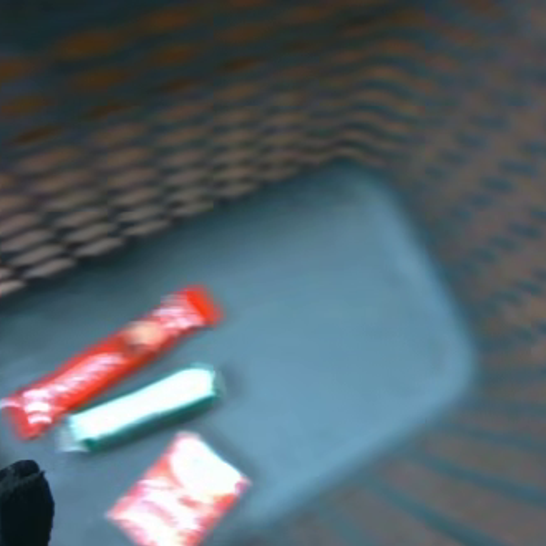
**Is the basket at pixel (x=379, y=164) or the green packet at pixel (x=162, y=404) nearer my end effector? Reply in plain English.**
Pretty sure it's the green packet.

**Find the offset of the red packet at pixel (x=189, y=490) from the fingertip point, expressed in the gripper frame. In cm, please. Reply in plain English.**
The fingertips need to go 8.9 cm to the left, 20.3 cm down and 19.7 cm forward.

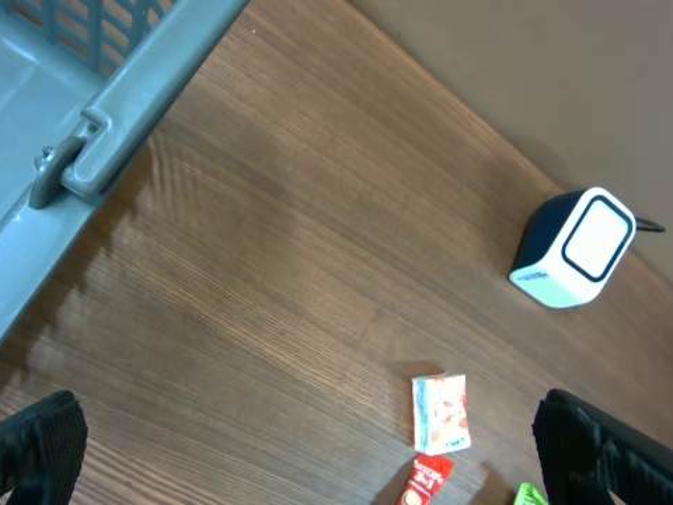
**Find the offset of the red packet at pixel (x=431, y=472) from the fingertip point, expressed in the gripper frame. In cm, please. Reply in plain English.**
The fingertips need to go 11.7 cm to the right, 31.8 cm down and 23.6 cm forward.

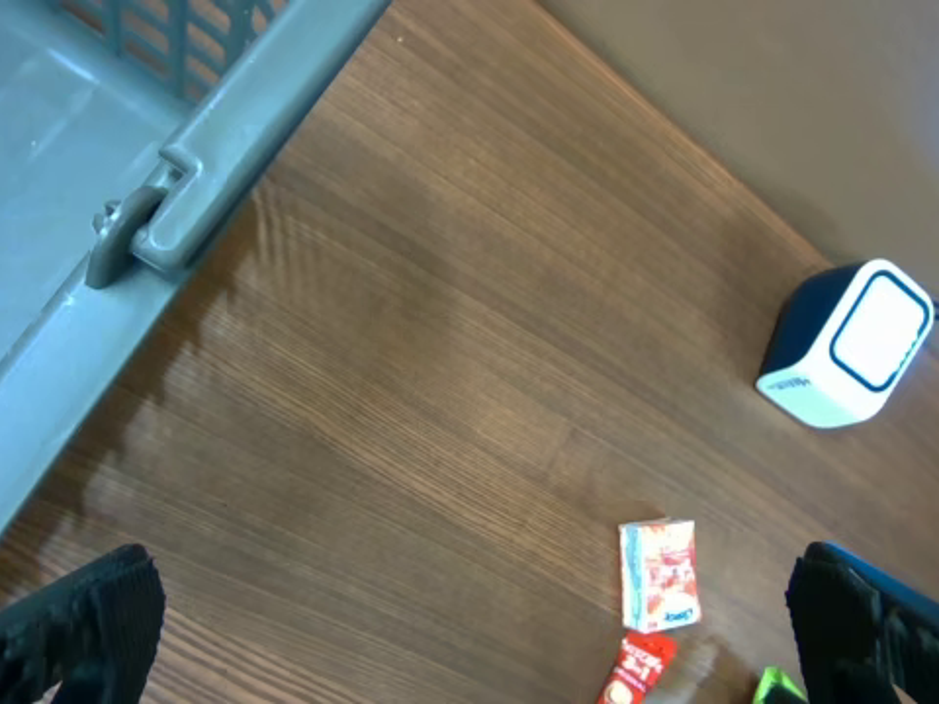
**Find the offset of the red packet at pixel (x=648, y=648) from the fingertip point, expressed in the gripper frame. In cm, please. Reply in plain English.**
The fingertips need to go 12.0 cm to the right, 31.4 cm down and 24.1 cm forward.

